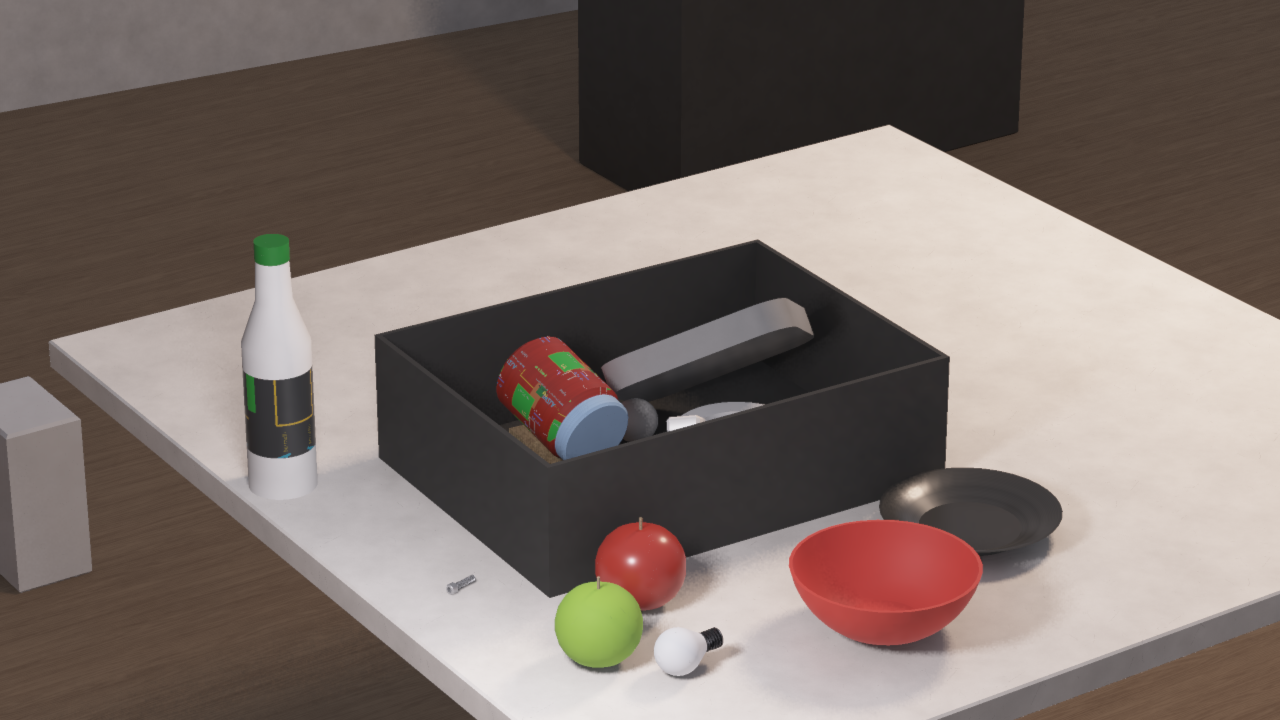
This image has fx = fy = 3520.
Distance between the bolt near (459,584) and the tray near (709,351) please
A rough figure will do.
0.3 m or so.
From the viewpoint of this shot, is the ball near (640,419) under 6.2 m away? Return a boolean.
true
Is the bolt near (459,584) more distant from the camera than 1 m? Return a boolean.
true
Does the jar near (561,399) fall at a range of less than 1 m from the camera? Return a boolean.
false
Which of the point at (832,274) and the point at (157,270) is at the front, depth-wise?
The point at (832,274) is nearer the lens.
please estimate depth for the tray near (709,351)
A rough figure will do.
Close to 3.0 m.
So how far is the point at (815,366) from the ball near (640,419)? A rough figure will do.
Just about 0.2 m.
